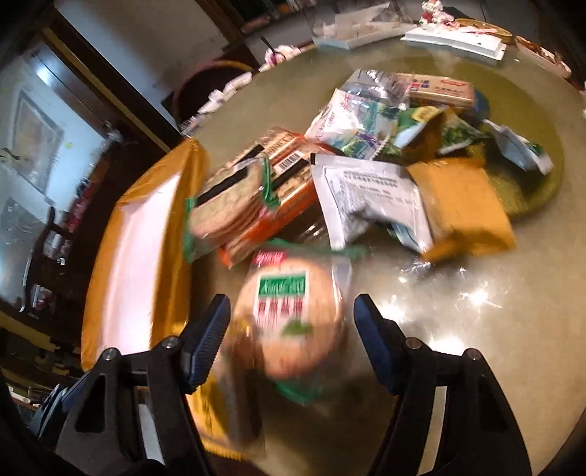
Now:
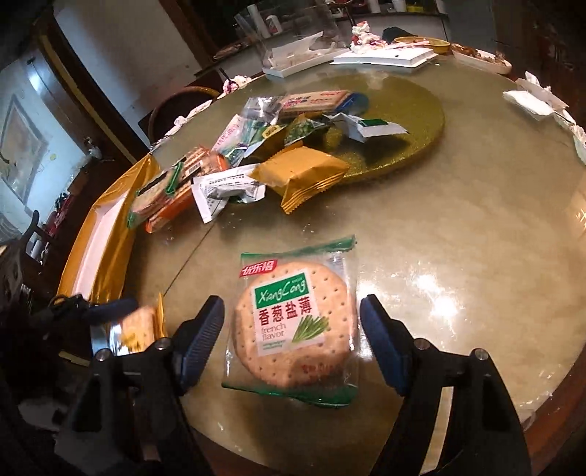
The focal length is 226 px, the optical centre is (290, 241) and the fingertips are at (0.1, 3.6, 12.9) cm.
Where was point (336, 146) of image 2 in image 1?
[484, 160]
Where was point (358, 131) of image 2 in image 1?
[525, 156]
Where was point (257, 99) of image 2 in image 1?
[369, 73]
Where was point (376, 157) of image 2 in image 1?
[531, 188]
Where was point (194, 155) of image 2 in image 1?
[277, 141]
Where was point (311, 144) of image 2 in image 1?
[469, 158]
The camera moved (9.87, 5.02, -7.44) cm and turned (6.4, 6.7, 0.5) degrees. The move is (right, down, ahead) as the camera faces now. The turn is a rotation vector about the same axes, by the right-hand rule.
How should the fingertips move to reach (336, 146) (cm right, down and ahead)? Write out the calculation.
Match in image 1: (484, 160)
Lens distortion: too large to triangulate
Estimated depth ≈ 23.1 cm
Right of the camera ≈ 5.0 cm
Down from the camera ≈ -10.6 cm
From the fingertips = (right, down, depth) - fingertips = (5.0, -10.6, 23.1) - (0.1, 3.6, 12.9) = (4.9, -14.2, 10.2) cm
Would the fingertips close on that exact spot? no
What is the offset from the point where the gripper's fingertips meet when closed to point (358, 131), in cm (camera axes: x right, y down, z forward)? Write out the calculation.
Match in image 1: (525, 156)
Lens distortion: too large to triangulate
Estimated depth ≈ 17.6 cm
Right of the camera ≈ 6.0 cm
Down from the camera ≈ -9.8 cm
From the fingertips = (right, down, depth) - fingertips = (6.0, -9.8, 17.6) - (0.1, 3.6, 12.9) = (5.9, -13.4, 4.7) cm
Would the fingertips close on that exact spot? no
